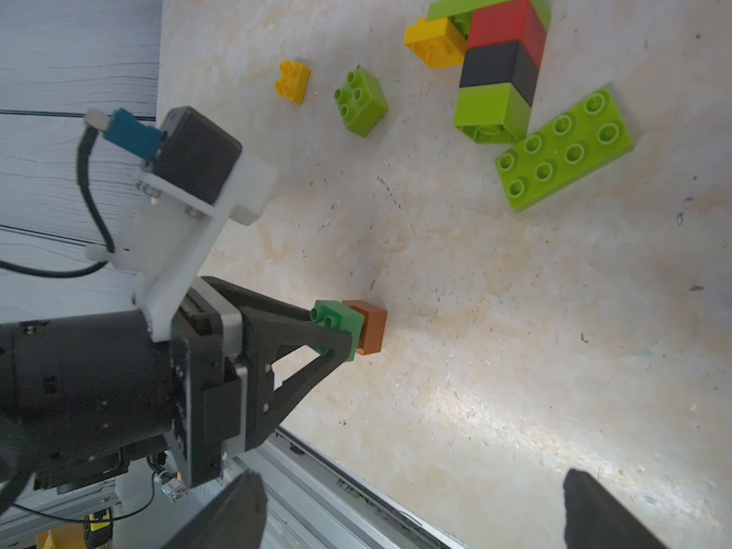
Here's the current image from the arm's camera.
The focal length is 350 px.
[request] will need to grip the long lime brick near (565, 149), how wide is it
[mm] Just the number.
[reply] 33
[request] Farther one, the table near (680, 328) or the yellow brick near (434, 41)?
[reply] yellow brick
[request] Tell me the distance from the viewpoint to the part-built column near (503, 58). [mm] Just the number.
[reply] 179
